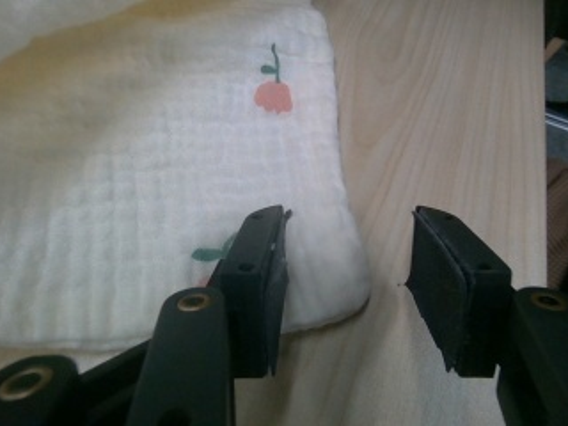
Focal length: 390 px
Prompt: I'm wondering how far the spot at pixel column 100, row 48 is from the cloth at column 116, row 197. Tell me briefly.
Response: It comes to 65 mm.

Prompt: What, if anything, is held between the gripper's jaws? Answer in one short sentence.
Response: The jaws are open and not gripping anything, though a corner of the fabric lies by the left one.

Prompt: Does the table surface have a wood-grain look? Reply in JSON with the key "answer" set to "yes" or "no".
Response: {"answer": "yes"}

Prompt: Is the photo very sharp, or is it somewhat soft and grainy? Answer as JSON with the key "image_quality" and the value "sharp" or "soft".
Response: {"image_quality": "soft"}

